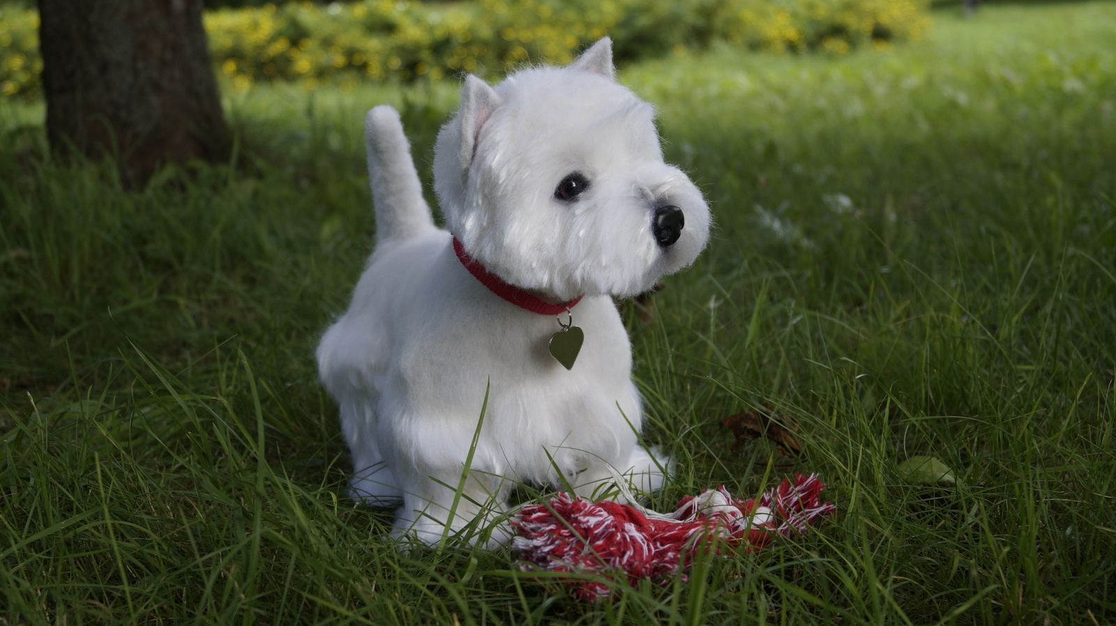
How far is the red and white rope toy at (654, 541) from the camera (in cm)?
123.6
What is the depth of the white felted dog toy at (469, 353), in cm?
129.0
